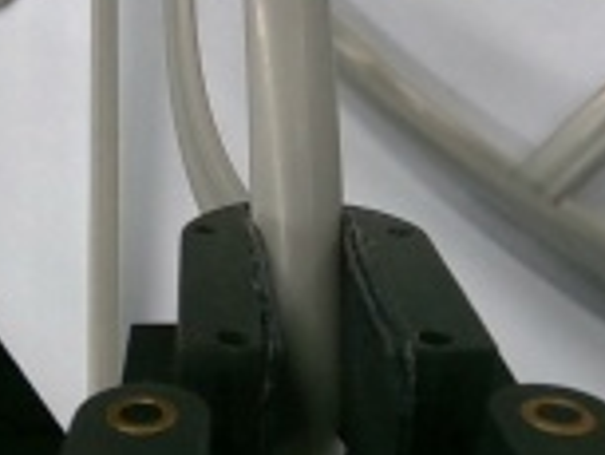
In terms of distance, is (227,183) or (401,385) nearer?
(401,385)

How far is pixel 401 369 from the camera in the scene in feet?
0.26

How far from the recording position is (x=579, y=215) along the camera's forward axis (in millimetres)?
154

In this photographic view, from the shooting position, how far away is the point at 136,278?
0.19 m

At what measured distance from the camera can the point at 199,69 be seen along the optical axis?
0.20 m

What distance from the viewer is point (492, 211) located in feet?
0.56

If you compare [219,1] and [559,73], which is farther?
[219,1]

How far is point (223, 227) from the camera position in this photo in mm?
114

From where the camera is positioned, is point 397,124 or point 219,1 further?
point 219,1

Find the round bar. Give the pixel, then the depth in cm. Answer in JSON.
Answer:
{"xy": [294, 49], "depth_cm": 11.7}

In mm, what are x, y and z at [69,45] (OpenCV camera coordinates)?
(-63, -49, 227)

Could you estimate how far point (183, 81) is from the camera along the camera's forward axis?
200 mm

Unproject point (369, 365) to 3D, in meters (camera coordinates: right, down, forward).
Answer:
(0.007, 0.014, 0.089)

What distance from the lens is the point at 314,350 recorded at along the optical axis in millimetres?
104

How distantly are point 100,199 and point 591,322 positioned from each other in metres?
0.11

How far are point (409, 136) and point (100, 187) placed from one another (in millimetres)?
75

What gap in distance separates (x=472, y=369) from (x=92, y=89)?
161mm

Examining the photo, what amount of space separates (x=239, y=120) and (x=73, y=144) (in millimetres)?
47
